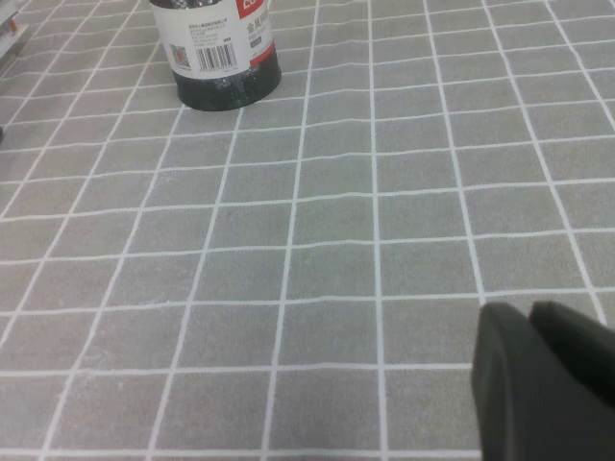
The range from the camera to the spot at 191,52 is 41cm.
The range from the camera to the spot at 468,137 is 37cm.
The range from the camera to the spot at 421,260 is 30cm.
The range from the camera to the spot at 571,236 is 30cm.
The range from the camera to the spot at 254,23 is 41cm.
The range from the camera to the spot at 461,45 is 45cm.
